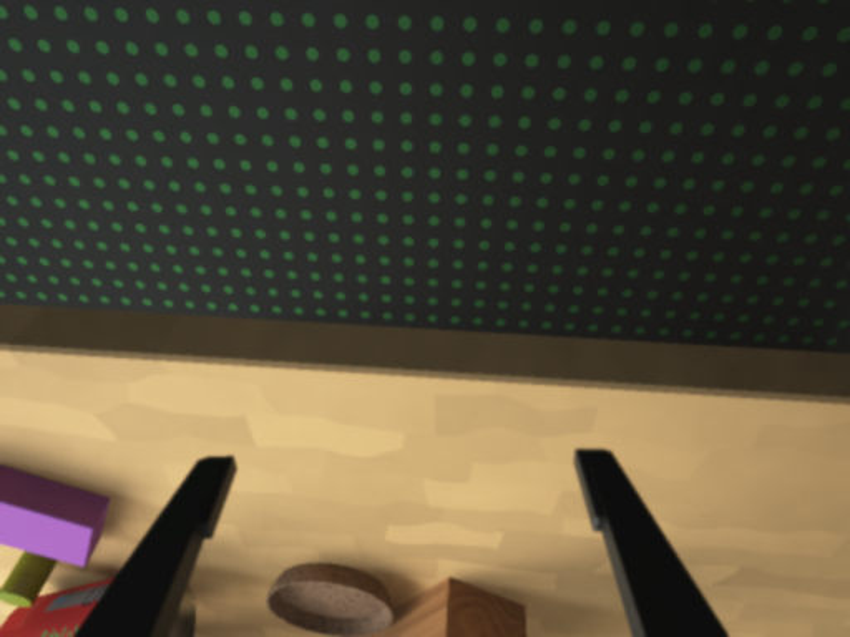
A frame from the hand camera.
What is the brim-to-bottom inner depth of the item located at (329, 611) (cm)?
1.0

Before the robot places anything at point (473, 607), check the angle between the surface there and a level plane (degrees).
90

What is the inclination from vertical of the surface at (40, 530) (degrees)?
90

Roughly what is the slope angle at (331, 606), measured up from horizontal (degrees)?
0

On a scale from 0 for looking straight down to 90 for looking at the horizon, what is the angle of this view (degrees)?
41

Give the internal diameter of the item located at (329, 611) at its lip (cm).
7.9

